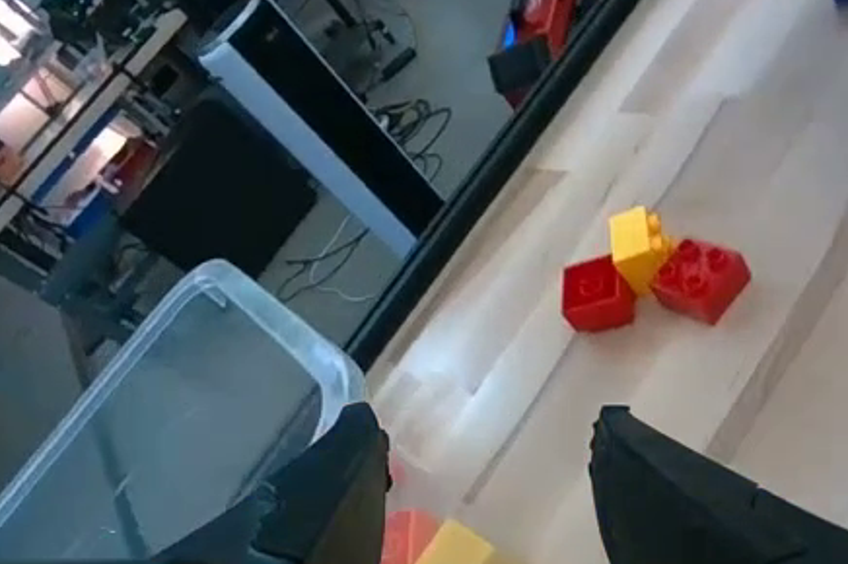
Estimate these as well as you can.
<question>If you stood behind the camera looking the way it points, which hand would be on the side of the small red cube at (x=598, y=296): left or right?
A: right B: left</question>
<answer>A</answer>
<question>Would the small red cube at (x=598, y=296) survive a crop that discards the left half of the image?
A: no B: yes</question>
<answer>B</answer>
